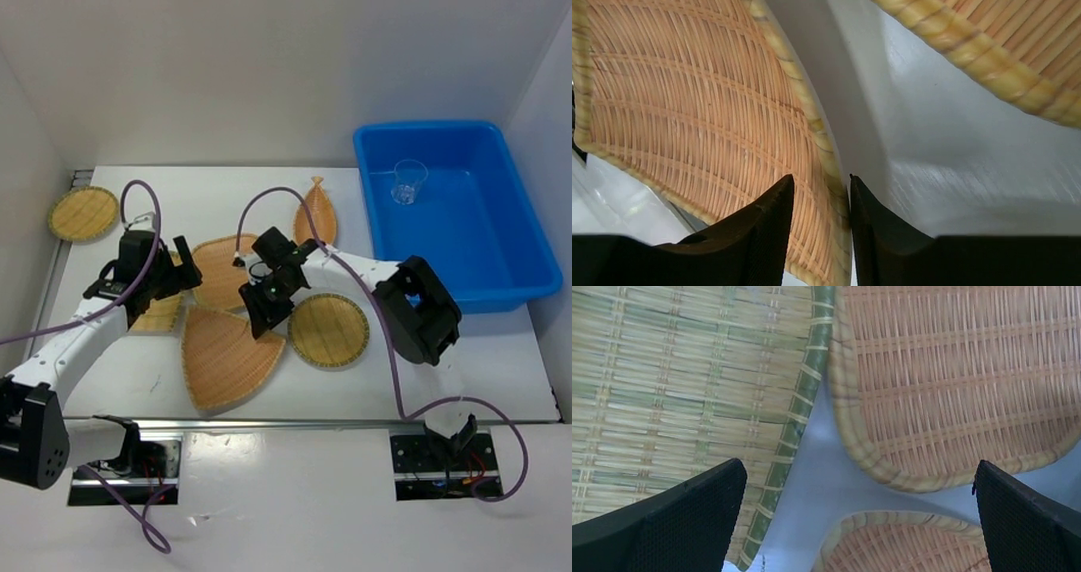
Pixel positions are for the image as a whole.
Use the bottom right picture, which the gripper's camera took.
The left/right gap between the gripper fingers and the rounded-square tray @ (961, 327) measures 63 mm right.
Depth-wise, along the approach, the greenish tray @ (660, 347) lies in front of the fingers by 84 mm.
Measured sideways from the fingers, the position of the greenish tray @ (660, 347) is 110 mm left.
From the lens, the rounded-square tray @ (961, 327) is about 269 mm away.
